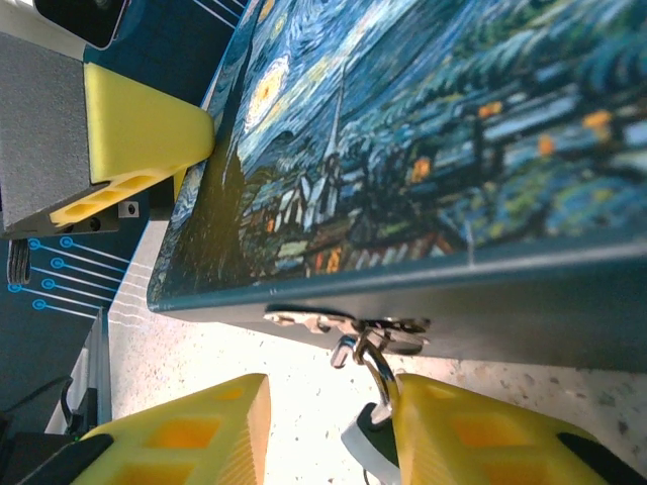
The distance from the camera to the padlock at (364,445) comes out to 4in.
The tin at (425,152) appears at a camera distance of 2in.
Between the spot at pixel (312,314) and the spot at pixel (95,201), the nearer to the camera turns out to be the spot at pixel (312,314).
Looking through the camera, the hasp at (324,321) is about 3in away.
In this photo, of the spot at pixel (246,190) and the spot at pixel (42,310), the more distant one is the spot at pixel (42,310).
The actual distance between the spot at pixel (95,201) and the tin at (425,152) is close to 5in.
